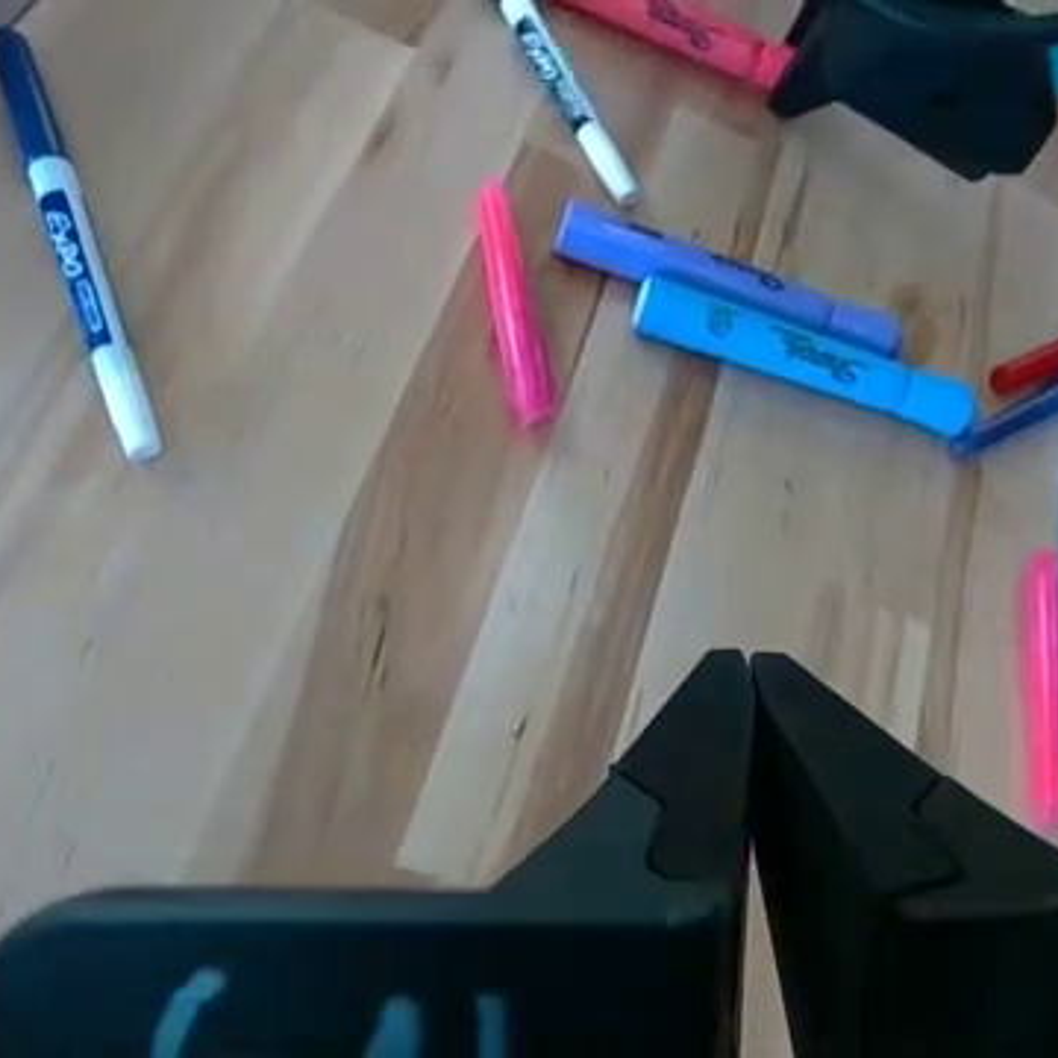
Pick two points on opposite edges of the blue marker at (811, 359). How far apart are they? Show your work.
True size ≈ 12.2 cm
Edges: (635, 301), (975, 414)
Apparent size = √((975 - 635)² + (414 - 301)²) = 358 px
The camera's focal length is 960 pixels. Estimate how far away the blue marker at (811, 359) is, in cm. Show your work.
Distance from the camera = focal length × true size / apparent size = 960 × 12.2 / 358 = 32.7 cm
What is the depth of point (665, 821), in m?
0.066
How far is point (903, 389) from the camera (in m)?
0.318
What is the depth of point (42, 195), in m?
0.252
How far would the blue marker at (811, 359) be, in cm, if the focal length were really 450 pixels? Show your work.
Distance from the camera = focal length × true size / apparent size = 450 × 12.2 / 358 = 15.3 cm
